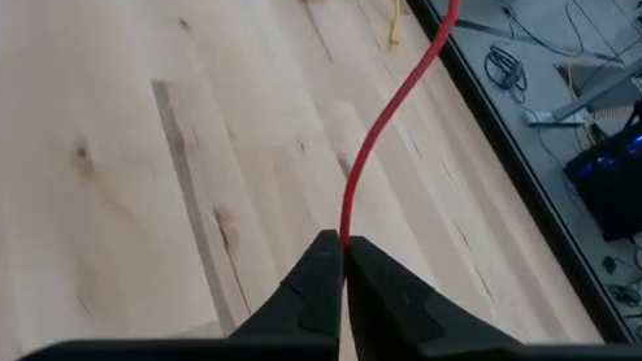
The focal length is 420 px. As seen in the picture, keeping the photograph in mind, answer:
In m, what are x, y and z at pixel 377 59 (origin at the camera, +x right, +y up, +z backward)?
(0.059, 0.128, -0.444)

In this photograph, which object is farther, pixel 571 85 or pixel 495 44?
pixel 571 85

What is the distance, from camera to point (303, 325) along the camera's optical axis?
6.2 centimetres

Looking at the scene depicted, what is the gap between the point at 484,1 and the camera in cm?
298.8

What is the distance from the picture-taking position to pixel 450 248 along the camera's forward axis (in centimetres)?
35.9

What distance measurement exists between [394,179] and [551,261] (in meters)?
0.20

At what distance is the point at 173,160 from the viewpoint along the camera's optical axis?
262mm

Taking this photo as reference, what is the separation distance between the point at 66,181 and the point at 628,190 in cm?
248.7

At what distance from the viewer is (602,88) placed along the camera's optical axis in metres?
2.44

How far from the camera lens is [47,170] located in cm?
21.8

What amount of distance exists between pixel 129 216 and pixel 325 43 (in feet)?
0.85

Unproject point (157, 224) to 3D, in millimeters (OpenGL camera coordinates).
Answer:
(-93, -25, -237)

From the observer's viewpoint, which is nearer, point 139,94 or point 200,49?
point 139,94

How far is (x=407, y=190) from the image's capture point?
36.6 centimetres

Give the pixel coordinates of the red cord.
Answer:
[382,121]

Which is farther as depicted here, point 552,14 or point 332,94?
point 552,14

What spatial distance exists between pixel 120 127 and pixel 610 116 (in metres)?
3.43

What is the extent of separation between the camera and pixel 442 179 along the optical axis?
1.311 ft
